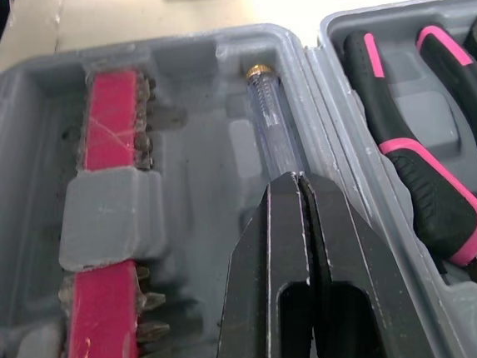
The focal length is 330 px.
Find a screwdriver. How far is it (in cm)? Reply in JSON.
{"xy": [454, 224], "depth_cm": 9.3}
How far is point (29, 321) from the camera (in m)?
0.089
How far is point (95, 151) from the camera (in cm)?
10.5
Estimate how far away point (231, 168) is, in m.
0.115
